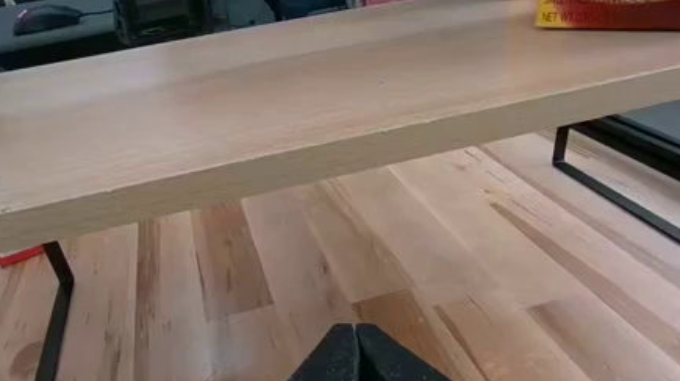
jaw tip to the yellow cereal box @ x=585, y=0 distance - 20.2cm
